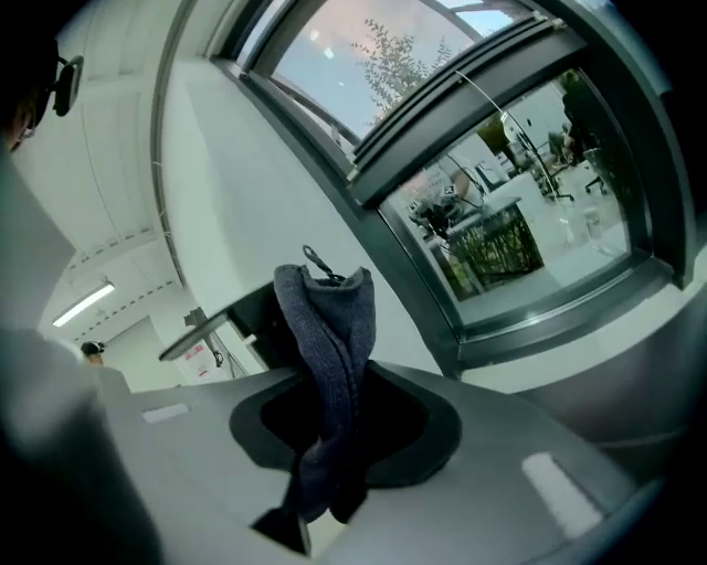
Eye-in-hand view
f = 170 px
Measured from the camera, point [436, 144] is 26.5cm away.
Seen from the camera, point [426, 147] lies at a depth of 27.3cm.
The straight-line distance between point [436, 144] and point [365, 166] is 16.9cm.
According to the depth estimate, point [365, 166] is 35.7cm from the camera.
